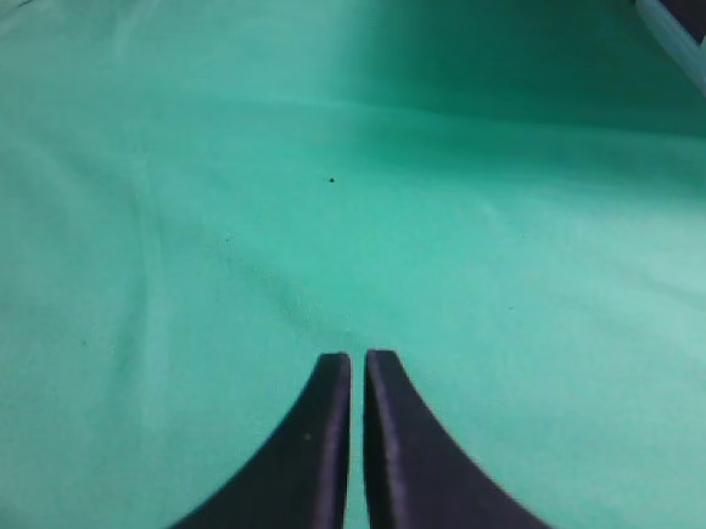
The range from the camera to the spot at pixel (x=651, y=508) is 230 mm.
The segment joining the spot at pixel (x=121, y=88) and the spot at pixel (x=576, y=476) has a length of 399 mm.
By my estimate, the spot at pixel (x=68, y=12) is 545 mm from the camera.
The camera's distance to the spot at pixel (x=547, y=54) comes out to 539 mm.
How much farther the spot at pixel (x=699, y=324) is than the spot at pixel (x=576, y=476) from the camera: 61 mm.
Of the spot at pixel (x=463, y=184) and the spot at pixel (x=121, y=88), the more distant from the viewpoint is the spot at pixel (x=121, y=88).
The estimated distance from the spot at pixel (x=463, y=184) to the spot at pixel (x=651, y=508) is 211 mm.
